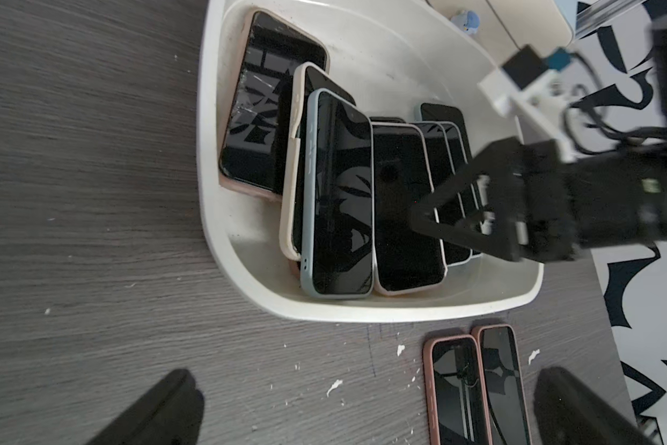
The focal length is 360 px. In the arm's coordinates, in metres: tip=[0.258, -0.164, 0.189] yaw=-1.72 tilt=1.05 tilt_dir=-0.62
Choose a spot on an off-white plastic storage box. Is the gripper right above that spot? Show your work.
Off-white plastic storage box: at (403, 58)
Going straight down, the gripper lands at: (183, 372)
Gap right in the image ≈ 0.184 m
Gap up in the image ≈ 0.316 m
Image right, in the arm's axes = (cos(yaw), sin(yaw)) = (cos(-1.72), sin(-1.72)) = (-0.149, -0.989)
Image up, in the arm's axes = (-sin(yaw), cos(yaw)) = (0.989, -0.149)
Move = gap right · image right + gap up · image up = 0.184 · (-0.149, -0.989) + 0.316 · (0.989, -0.149) = (0.285, -0.229) m
New position = tip + move = (0.258, -0.164) + (0.285, -0.229) = (0.543, -0.393) m
Distance to move = √(0.285² + (-0.229)²) = 0.366 m
Lined up (within 0.02 m)? 0.366 ≥ 0.02, so no
